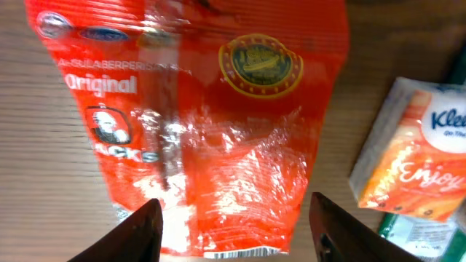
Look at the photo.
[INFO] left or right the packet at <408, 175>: Right
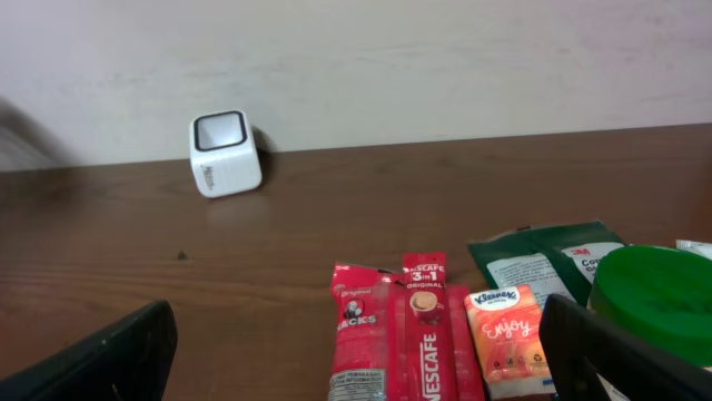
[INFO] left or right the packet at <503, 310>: Right
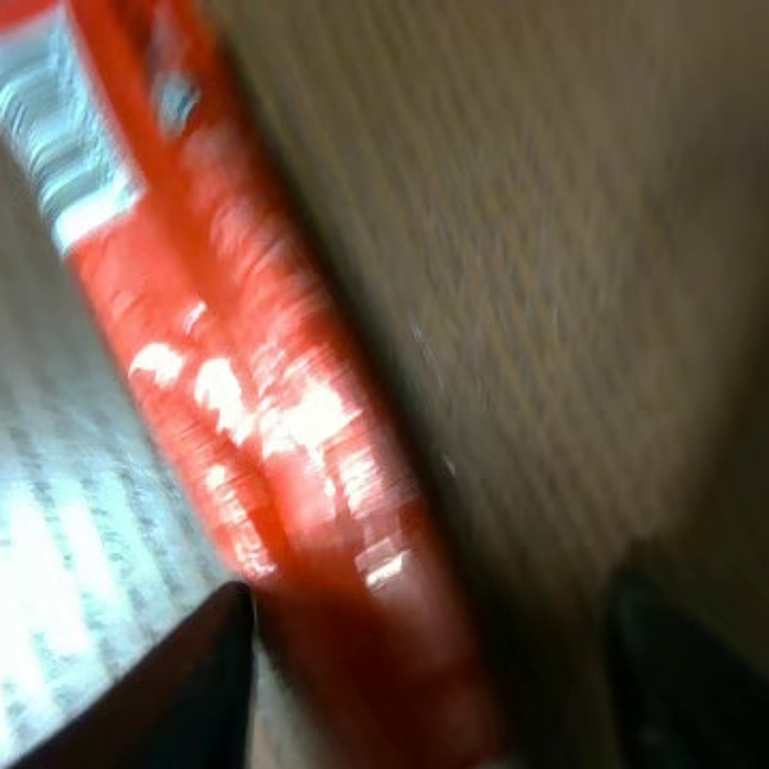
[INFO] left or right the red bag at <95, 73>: Left
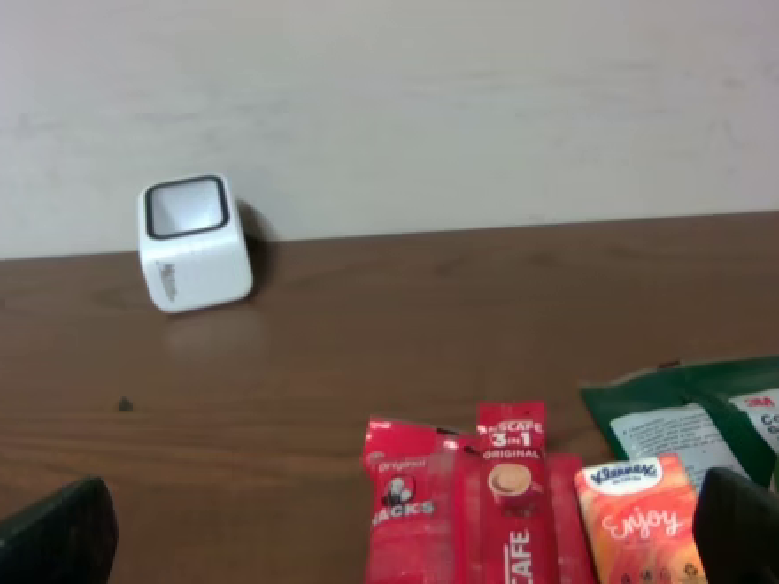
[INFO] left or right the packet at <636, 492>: Right
